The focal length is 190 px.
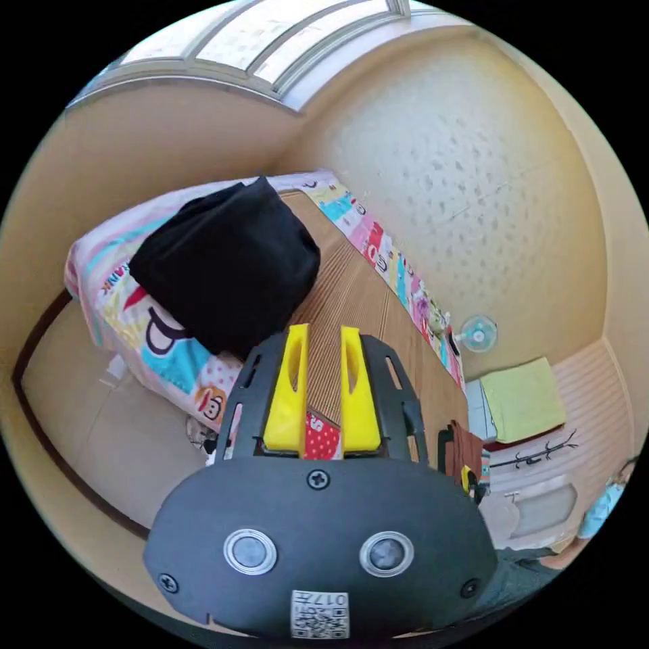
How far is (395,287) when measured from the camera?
102.0 centimetres

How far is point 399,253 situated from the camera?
1365 millimetres

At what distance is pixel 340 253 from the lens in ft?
2.419

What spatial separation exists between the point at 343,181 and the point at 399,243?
2.134 feet

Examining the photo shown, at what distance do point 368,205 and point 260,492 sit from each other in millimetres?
1598

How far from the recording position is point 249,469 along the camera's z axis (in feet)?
0.151

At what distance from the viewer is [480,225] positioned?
101.5cm

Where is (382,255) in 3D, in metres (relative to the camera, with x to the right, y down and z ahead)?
(0.335, -0.464, 1.091)

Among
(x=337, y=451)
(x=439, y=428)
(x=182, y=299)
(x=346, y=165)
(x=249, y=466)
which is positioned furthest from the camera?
(x=346, y=165)

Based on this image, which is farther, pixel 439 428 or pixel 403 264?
pixel 403 264

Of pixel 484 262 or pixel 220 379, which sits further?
pixel 484 262

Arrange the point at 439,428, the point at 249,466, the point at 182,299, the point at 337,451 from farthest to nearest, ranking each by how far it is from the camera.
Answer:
the point at 439,428 > the point at 337,451 > the point at 182,299 > the point at 249,466

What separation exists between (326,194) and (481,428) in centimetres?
238.0

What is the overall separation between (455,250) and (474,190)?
0.503 m

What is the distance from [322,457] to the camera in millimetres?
356

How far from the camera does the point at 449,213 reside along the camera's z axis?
1063 mm

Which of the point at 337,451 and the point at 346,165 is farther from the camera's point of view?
the point at 346,165

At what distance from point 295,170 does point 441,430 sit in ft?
6.660

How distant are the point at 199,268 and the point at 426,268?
1.599 metres

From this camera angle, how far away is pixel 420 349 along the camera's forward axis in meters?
0.945

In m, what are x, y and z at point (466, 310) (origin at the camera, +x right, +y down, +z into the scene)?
(1.288, -0.197, 1.490)

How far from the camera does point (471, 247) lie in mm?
1150

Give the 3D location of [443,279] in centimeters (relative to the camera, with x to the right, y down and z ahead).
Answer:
(97.6, -44.1, 141.0)
